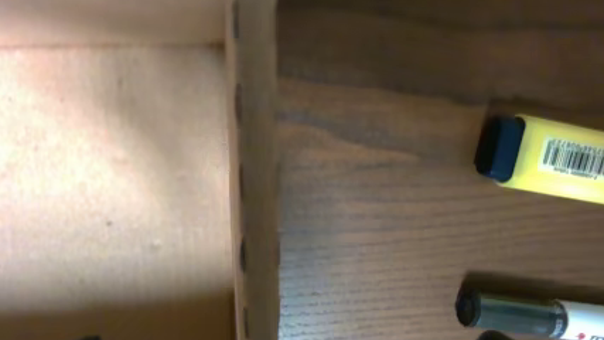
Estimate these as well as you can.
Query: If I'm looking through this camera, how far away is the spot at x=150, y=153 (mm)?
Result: Approximately 152 millimeters.
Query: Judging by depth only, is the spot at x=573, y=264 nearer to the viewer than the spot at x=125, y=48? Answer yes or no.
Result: No.
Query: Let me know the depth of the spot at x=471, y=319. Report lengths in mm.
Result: Approximately 172 millimeters.
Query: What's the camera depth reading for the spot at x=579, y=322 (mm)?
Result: Approximately 174 millimeters.
